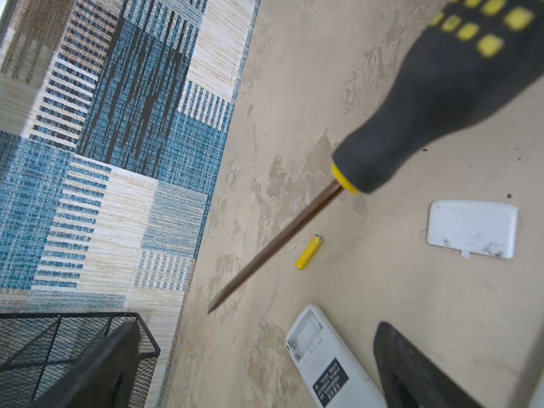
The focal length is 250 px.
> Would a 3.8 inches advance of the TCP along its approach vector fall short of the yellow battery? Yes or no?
Yes.
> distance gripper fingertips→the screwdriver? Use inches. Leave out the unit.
4.2
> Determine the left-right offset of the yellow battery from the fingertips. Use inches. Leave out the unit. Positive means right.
+2.8
